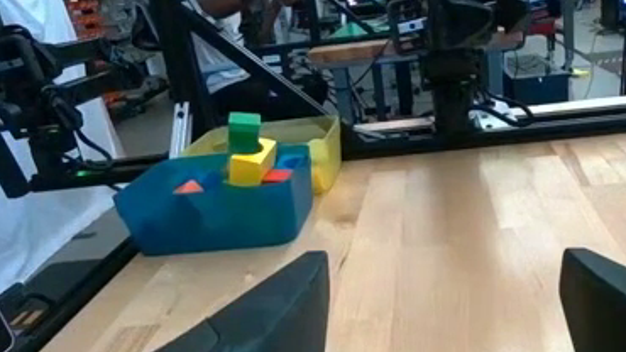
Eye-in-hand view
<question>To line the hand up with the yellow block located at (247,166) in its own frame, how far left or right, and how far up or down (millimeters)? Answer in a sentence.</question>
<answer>The in-plane displacement from the gripper axis to the yellow block located at (247,166) amounts to 137 millimeters left and 100 millimeters down.</answer>
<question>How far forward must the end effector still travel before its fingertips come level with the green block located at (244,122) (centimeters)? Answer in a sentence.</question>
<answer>To be level with the green block located at (244,122), the gripper must still advance 40.7 centimeters.</answer>
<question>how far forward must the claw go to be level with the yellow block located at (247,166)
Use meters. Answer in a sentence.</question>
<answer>Along the gripper's pointing direction, the yellow block located at (247,166) lies ahead of the fingertips by 0.383 meters.</answer>
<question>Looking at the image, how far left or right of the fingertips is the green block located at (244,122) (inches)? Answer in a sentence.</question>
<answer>Measured sideways from the fingers, the position of the green block located at (244,122) is 5.6 inches left.</answer>
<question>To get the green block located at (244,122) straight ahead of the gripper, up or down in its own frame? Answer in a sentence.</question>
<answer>In the tool frame, pointing straight at the green block located at (244,122) requires the gripper to move down.</answer>
